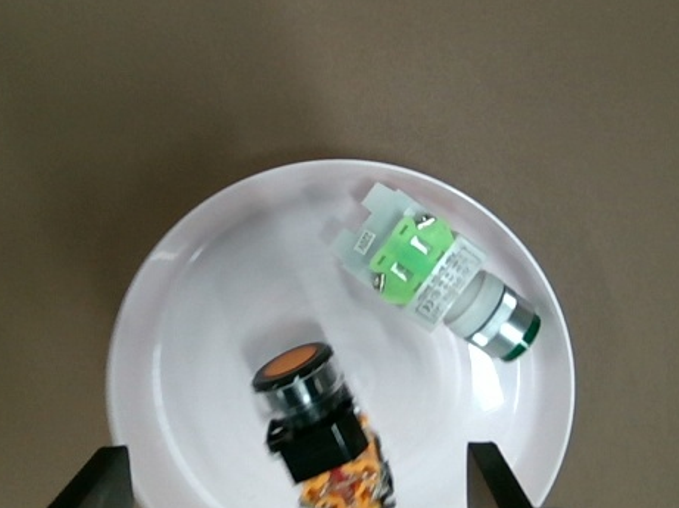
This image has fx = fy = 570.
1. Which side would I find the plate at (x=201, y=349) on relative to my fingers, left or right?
Left.
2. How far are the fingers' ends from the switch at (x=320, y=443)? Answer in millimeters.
Around 52 millimeters.
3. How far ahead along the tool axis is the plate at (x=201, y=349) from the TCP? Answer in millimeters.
Around 77 millimeters.
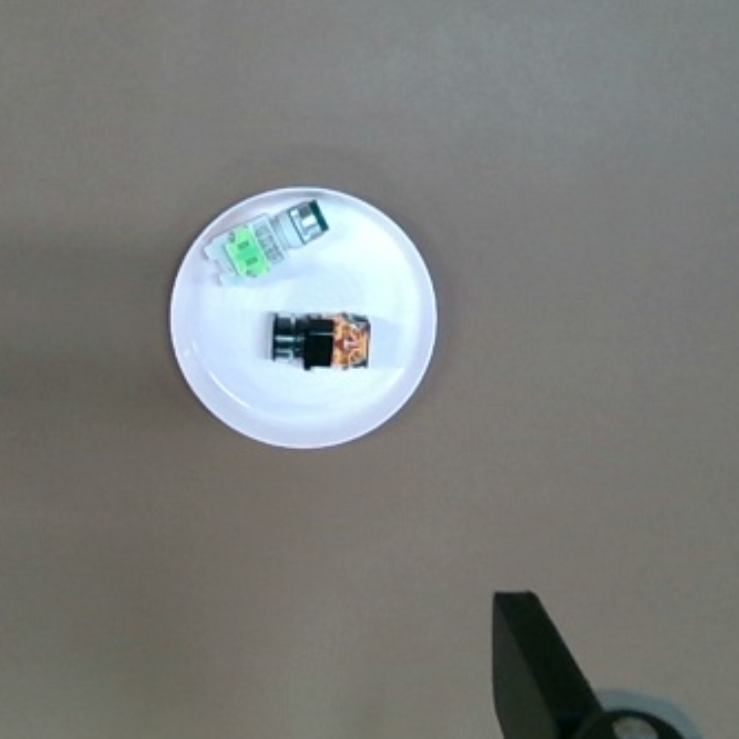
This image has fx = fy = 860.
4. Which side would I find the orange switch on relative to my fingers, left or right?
Right.
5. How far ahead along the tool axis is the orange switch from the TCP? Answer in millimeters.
Around 424 millimeters.
